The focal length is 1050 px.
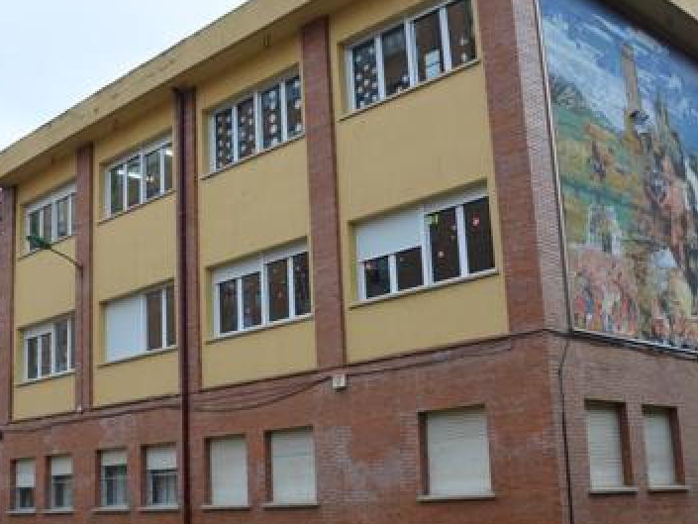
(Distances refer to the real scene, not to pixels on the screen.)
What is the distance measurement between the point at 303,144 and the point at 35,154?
9.62 meters

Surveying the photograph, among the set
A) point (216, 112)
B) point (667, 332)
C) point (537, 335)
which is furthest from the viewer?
point (216, 112)

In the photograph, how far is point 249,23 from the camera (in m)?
19.6

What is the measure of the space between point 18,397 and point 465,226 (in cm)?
1443

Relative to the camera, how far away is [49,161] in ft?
84.8

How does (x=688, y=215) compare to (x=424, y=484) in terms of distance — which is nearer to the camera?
(x=424, y=484)

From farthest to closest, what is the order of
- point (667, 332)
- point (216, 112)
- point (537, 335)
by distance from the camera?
point (216, 112) → point (667, 332) → point (537, 335)

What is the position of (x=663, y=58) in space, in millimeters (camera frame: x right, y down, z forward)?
(5749, -3730, 19968)

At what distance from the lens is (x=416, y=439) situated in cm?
1602

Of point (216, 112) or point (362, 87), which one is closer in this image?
point (362, 87)

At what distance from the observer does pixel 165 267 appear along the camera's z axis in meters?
21.7

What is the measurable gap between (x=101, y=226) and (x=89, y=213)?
0.59 metres

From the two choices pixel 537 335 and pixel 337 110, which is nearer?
pixel 537 335

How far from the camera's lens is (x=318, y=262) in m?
18.1

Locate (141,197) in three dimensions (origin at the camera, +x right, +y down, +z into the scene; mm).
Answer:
(-4631, -1439, 23047)

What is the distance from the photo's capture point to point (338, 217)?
17892 millimetres

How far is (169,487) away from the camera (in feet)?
68.2

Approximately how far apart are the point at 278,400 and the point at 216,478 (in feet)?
8.14

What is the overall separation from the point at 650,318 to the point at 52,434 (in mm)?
13991

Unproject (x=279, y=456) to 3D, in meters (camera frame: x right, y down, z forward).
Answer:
(-1.23, 3.44, 18.50)

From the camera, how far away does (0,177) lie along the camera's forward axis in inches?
1059

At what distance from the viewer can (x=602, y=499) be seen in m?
15.0

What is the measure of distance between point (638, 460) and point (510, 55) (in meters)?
6.30
